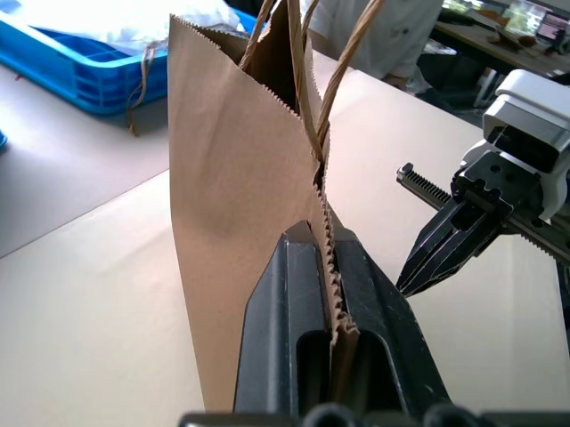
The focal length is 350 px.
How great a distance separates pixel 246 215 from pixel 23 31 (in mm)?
396

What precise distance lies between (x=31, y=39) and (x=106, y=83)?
3.69 inches

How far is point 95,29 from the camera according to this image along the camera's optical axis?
36.4 cm

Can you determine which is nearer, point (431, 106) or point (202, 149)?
point (202, 149)

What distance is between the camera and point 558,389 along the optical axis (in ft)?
0.874

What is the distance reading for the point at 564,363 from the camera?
287 mm

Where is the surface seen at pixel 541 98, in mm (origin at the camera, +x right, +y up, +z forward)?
(129, 57, 174)

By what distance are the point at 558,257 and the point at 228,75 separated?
0.192 metres

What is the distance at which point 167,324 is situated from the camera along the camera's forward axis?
0.741 ft

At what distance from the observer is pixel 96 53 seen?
15.43 inches

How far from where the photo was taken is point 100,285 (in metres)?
0.233

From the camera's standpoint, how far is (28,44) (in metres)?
0.365

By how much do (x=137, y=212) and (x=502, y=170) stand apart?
0.857 ft

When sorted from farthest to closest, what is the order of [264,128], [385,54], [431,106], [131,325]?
1. [385,54]
2. [431,106]
3. [131,325]
4. [264,128]

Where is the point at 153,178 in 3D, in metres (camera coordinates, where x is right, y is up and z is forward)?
(-0.122, 0.031, 0.326)

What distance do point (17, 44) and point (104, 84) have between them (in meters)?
0.120

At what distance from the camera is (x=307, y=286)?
65 millimetres

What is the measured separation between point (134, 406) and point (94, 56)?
0.370 metres

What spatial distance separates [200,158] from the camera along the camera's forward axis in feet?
0.503

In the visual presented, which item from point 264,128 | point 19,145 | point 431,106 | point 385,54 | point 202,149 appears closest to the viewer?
point 264,128

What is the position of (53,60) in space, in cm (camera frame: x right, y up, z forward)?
(-23.6, 15.5, 35.5)

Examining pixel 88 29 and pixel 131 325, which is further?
pixel 88 29

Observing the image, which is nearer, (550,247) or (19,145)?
(550,247)
